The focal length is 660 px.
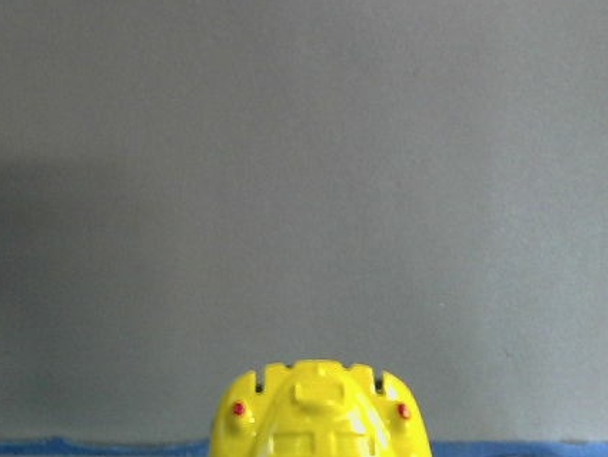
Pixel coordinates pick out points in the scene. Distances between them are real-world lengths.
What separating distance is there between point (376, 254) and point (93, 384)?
132 millimetres

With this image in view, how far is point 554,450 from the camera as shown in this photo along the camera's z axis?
0.999 ft

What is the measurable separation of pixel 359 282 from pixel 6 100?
6.36 inches

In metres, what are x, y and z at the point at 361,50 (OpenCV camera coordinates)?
(0.023, -0.071, 0.265)

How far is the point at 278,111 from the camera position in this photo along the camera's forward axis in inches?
10.46

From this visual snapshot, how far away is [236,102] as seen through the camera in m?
0.263

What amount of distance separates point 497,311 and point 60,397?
189 millimetres

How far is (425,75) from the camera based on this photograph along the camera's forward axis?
0.270 metres

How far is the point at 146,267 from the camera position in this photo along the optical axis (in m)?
0.271

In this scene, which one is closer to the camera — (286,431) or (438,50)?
(286,431)

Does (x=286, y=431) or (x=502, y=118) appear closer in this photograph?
(x=286, y=431)

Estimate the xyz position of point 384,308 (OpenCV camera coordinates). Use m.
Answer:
(0.034, 0.034, 0.285)

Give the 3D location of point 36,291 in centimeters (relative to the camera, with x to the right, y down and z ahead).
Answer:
(-11.1, 2.6, 26.8)

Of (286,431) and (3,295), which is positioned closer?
(286,431)

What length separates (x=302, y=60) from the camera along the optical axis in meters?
0.263

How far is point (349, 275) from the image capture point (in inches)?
11.05

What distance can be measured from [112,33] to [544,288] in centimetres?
20.8

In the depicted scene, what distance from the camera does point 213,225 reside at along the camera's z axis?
0.271 m

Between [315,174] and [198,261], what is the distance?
0.198ft

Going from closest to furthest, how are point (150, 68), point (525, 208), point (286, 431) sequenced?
point (286, 431) → point (150, 68) → point (525, 208)

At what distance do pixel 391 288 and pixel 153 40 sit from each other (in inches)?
5.54

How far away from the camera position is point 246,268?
275 mm

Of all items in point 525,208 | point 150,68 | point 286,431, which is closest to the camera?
point 286,431
